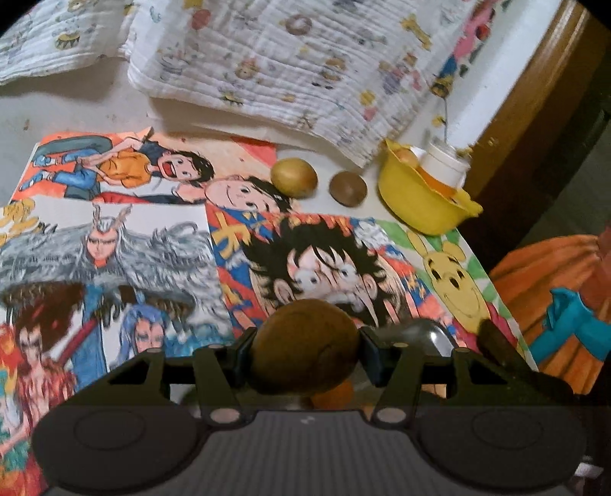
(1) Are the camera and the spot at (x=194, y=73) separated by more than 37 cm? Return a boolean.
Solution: false
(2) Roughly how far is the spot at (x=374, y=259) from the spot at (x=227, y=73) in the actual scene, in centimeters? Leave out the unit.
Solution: 31.4
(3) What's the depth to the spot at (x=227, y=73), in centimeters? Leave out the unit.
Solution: 28.3
